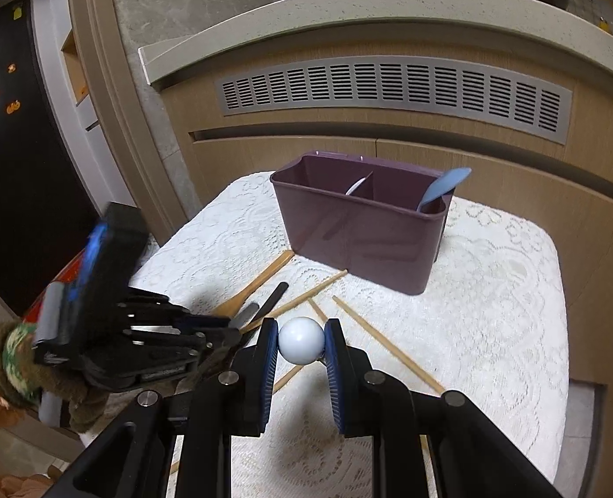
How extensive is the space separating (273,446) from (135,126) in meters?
0.65

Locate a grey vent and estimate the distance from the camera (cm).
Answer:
(390, 89), 31.4 cm

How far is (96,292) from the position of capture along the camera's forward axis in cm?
11.0

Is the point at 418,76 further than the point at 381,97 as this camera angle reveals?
No

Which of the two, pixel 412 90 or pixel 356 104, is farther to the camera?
pixel 356 104

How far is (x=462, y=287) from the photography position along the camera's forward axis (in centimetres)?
26.2

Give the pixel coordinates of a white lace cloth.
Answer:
(500,330)

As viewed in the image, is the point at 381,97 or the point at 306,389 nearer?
the point at 306,389

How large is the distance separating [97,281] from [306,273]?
23.6 centimetres

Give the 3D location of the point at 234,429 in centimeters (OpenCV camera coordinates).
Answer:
(-2.1, 5.3, 6.4)

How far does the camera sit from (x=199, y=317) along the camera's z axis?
0.23 m

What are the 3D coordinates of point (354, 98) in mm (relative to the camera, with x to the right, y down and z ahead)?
(71, -221, 348)

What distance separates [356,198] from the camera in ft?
0.76

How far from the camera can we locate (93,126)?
46.65 inches

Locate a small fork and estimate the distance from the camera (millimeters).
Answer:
(272, 299), 298 millimeters

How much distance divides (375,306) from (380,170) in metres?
0.15

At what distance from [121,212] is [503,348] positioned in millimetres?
332

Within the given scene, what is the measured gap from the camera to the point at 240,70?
0.40 meters

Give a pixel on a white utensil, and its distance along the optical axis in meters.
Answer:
(357, 185), 0.280 meters

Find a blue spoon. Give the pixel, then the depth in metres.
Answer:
(444, 185), 0.217 metres

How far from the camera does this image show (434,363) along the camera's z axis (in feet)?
0.69

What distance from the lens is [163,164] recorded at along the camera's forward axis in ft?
1.92

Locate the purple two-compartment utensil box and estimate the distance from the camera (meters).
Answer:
[359, 234], 0.257 meters
